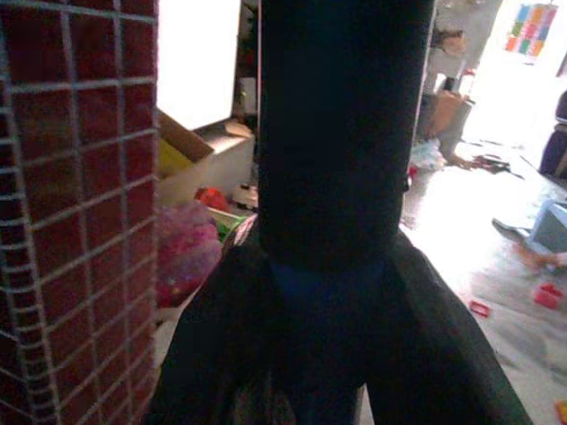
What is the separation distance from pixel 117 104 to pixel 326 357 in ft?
1.033

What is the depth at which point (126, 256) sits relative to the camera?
401mm

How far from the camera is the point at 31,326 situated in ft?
1.006

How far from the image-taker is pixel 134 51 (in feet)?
1.072

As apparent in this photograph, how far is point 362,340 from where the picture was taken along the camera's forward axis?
2.85 inches

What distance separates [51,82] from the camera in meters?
0.259

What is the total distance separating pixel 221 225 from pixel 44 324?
2.109ft

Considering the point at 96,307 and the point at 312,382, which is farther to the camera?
the point at 96,307

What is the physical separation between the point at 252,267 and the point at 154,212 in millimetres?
386

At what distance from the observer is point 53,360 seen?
0.338m

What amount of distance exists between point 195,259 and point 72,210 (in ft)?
1.408

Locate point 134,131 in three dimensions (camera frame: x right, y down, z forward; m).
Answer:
(-0.138, -0.076, 0.358)

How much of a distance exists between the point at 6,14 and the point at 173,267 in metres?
0.523

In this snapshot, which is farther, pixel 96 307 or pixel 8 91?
pixel 96 307

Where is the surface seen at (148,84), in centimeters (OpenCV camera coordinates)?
(-12.6, -11.9, 35.7)

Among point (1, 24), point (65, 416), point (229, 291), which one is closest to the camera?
point (229, 291)

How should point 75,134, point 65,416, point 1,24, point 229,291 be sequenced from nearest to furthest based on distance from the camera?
point 229,291 → point 1,24 → point 75,134 → point 65,416

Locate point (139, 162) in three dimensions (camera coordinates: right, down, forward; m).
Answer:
(-0.141, -0.049, 0.377)

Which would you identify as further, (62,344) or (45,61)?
(62,344)

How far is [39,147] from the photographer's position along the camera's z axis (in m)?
0.264

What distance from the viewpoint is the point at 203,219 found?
2.512 feet

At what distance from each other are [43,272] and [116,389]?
0.231 m

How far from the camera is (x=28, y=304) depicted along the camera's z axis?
0.975 feet
